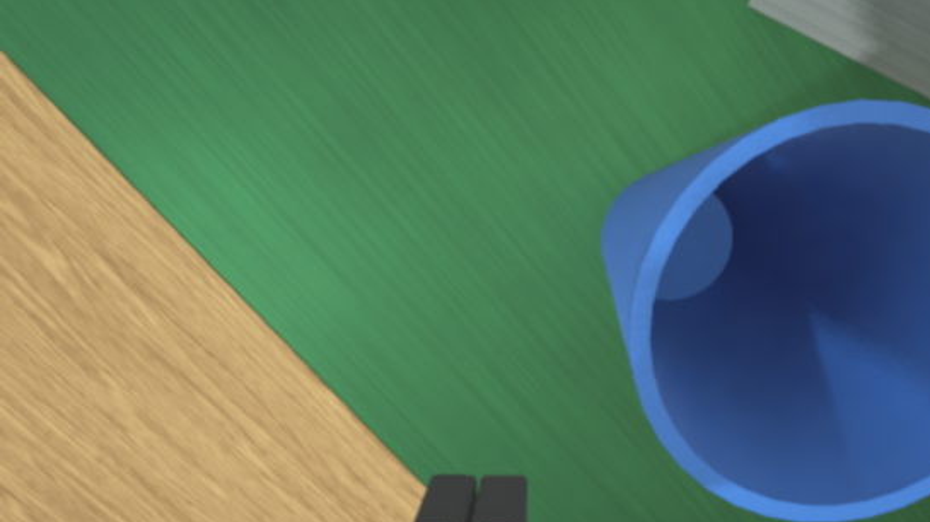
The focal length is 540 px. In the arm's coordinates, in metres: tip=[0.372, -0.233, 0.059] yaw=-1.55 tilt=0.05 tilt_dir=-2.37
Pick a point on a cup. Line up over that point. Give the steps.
Cup: at (835, 306)
Going straight down, the gripper lands at: (504, 325)
Gap right in the picture ≈ 0.079 m
Gap up in the picture ≈ 0.022 m
Picture right, in the arm's axes = (cos(yaw), sin(yaw)) = (cos(-1.55), sin(-1.55)) = (0.021, -1.000)
Picture up, in the arm's axes = (-sin(yaw), cos(yaw)) = (1.000, 0.021)
Move = gap right · picture right + gap up · picture up = 0.079 · (0.021, -1.000) + 0.022 · (1.000, 0.021) = (0.024, -0.079) m
Goal = tip + move = (0.372, -0.233) + (0.024, -0.079) = (0.396, -0.312) m
Distance to move = √(0.024² + (-0.079)²) = 0.083 m
Lined up to begin with (within 0.02 m)? 0.083 ≥ 0.02, so no
